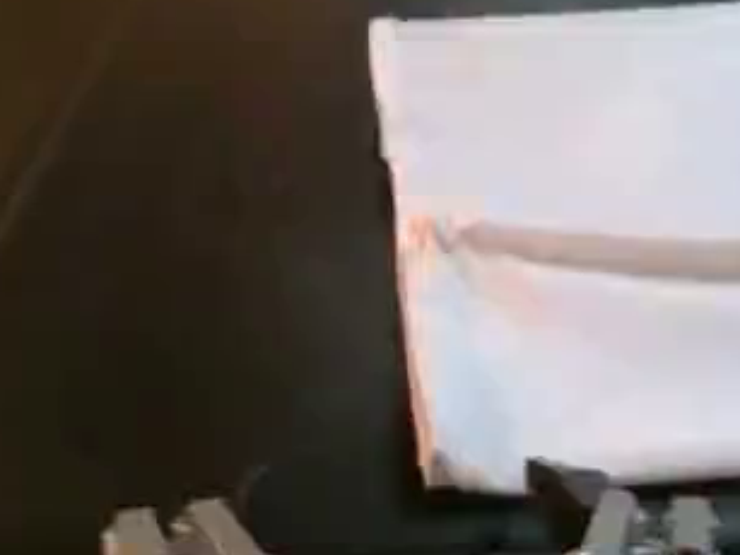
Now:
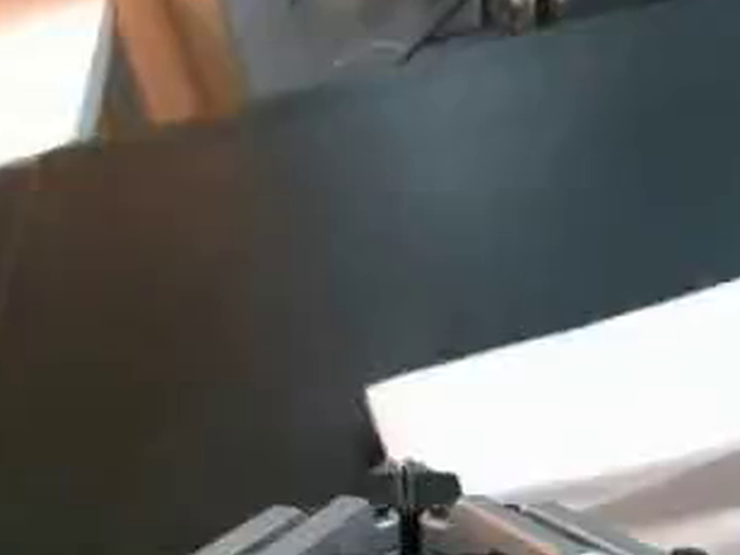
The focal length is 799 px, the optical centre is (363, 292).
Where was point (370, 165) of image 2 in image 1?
out of view
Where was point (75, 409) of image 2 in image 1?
[159, 104]
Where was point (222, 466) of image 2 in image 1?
[263, 155]
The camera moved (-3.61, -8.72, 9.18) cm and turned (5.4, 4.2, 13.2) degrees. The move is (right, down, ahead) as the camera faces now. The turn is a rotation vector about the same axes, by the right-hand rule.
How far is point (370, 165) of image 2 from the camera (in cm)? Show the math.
In image 1: out of view, so can't triangulate
Estimated depth ~ 49.6 cm
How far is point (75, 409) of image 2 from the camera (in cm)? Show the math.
In image 1: (159, 104)
Lens distortion: small
With the camera's turn undone = (159, 104) rotated by (-5.4, -4.2, -13.2) degrees = (70, 236)
Disparity in y = 236 - 409 = -173 px
Pixels from centre = 236 - 292 = -56 px
Depth = (focal length * move down - pixels from centre * move ahead) / disparity = (799 * (-8.72) - (-56) * 9.18) / (-173) = (-6967.28 - (-514.08)) / (-173) = -6453.2 / (-173) = 37.3 cm
